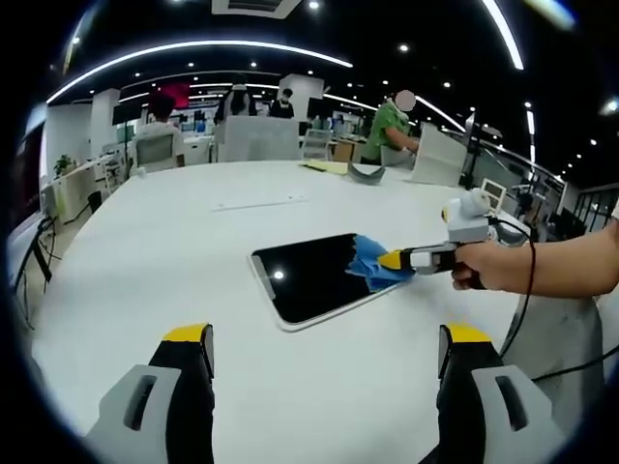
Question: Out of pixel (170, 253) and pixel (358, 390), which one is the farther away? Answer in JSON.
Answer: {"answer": "pixel (170, 253)"}

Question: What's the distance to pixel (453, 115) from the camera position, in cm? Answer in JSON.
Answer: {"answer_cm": 420.4}

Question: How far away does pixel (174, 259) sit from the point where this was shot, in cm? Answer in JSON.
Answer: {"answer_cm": 28.3}

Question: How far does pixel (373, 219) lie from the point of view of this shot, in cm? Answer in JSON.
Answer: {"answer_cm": 53.3}

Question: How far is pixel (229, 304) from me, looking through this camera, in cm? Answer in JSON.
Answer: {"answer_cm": 23.6}

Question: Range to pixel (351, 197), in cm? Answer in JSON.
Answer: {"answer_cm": 66.6}

